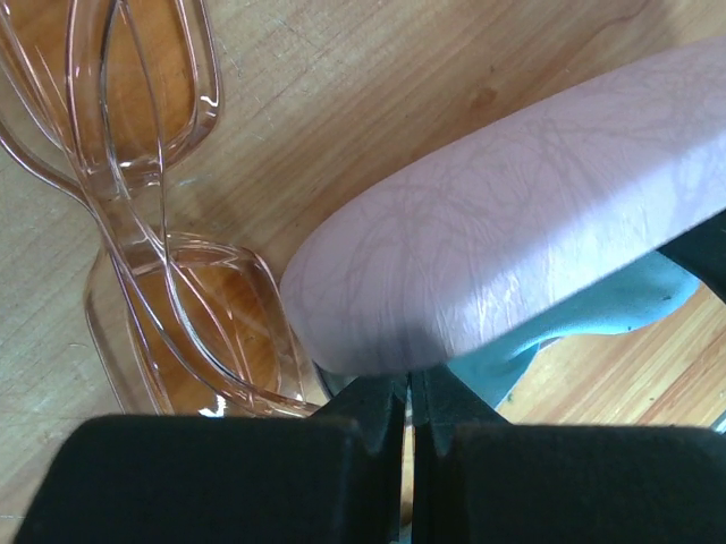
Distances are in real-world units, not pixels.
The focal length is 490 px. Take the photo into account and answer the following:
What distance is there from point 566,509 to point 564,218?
6.6 centimetres

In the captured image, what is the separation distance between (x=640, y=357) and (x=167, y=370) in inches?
7.82

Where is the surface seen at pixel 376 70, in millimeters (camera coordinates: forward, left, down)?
(124, -3, -51)

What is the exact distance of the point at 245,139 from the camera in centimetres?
11.9

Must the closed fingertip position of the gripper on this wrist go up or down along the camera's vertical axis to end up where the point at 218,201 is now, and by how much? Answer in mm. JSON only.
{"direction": "up", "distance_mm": 37}

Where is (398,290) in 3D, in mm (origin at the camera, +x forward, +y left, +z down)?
(94, -7, 4)

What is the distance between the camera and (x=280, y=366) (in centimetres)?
14.7

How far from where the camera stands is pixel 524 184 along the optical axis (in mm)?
91

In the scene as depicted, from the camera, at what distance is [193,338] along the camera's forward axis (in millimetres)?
134

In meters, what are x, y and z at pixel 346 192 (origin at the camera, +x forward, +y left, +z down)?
(0.133, 0.004, -0.021)

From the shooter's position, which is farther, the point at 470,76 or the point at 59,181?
the point at 470,76

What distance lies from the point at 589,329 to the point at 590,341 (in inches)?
1.51

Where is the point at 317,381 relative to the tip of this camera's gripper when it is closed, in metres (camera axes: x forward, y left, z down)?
(0.006, 0.029, 0.014)

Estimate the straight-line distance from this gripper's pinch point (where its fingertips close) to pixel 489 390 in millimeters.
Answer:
39

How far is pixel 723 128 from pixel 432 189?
55 millimetres

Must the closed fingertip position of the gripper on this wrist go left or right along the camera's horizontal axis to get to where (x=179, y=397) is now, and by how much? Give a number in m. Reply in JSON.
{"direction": "left", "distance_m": 0.065}

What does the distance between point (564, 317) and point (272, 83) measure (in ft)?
0.377

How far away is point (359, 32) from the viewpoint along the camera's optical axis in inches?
4.67

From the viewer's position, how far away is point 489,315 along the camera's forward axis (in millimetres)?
89

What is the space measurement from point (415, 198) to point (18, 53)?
80 millimetres

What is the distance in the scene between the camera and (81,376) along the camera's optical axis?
12.8cm

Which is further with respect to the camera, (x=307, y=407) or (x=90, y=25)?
(x=307, y=407)

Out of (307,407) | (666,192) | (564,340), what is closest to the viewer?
(666,192)

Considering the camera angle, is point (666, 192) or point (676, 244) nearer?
point (666, 192)

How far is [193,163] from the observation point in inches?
4.62

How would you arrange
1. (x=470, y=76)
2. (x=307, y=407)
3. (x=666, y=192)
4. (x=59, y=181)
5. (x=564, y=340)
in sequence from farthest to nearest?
(x=564, y=340)
(x=307, y=407)
(x=470, y=76)
(x=59, y=181)
(x=666, y=192)

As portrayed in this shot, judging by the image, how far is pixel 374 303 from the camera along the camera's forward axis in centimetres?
9.6
